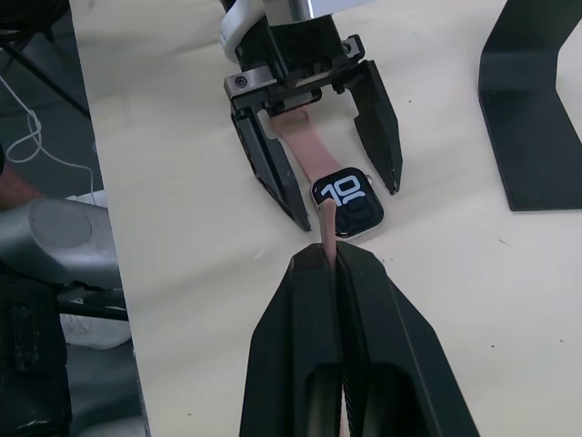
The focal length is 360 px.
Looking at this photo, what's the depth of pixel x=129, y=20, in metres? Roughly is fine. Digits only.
0.31
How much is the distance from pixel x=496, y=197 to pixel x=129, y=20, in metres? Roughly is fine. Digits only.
0.33
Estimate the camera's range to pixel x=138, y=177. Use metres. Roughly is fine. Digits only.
0.24
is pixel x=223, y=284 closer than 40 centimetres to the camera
Yes
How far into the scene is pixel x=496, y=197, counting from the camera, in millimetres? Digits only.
221
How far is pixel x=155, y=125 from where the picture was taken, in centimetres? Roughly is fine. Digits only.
26
